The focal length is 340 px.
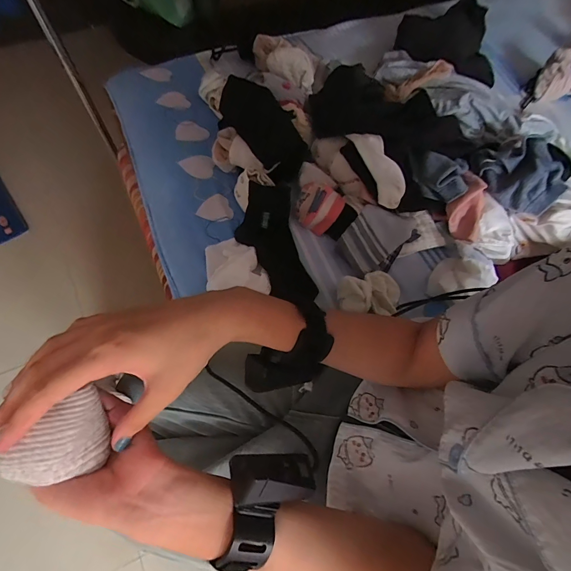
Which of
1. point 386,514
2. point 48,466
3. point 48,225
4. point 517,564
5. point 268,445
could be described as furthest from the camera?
point 48,225

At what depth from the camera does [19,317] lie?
1.15 m

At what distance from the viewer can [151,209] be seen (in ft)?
2.01

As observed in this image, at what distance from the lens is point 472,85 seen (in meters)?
0.65

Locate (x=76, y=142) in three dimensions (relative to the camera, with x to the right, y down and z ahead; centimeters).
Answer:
(-79.4, -54.2, 130.1)

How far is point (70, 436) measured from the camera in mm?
230

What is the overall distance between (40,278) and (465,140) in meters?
1.34

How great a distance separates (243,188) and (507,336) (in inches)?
17.20

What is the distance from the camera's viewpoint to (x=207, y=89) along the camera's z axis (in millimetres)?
682

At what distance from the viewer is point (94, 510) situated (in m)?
0.23

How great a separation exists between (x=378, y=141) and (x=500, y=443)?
1.505 ft

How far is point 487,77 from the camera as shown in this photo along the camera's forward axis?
2.315 feet

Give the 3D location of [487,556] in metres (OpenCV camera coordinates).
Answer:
(0.117, 0.157, 0.199)

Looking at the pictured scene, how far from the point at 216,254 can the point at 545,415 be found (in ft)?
1.51

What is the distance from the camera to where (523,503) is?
18.2 centimetres

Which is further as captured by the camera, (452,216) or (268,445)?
(452,216)

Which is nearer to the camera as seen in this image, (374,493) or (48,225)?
(374,493)

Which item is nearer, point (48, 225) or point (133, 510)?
point (133, 510)

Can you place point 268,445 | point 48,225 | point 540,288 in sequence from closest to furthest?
point 540,288 < point 268,445 < point 48,225

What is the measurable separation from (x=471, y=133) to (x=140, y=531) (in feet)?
2.49

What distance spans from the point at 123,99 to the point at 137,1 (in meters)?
1.20

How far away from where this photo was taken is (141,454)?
24.9cm

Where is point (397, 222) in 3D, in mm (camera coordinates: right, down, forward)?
(187, -106, 573)
